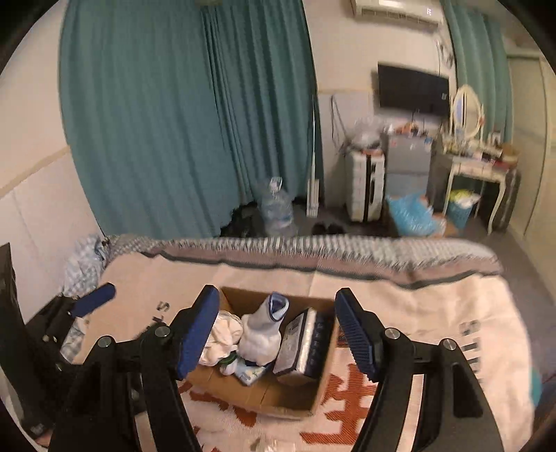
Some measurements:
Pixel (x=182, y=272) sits 56.3 cm from the camera.
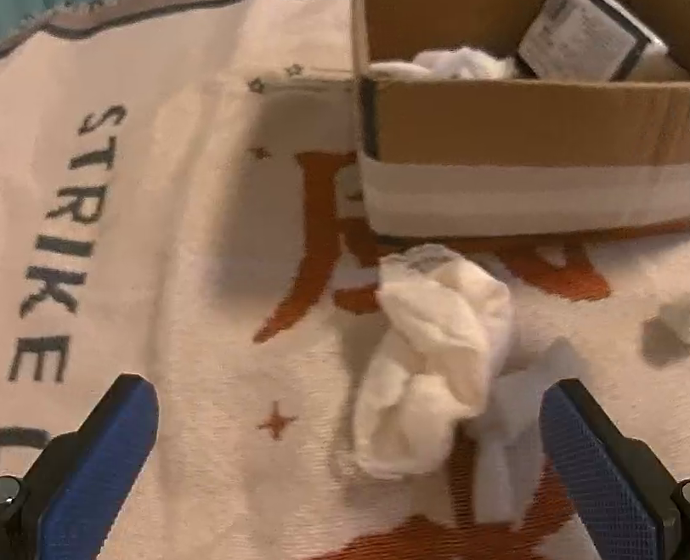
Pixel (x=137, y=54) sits 40.9 cm from the camera.
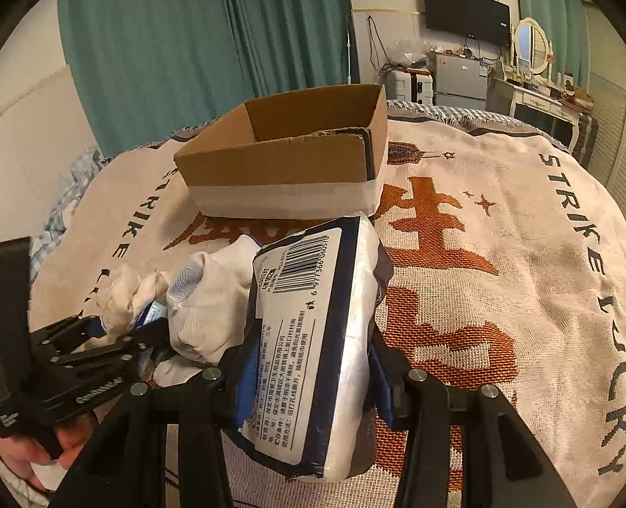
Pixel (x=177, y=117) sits 110.0 cm from the camera.
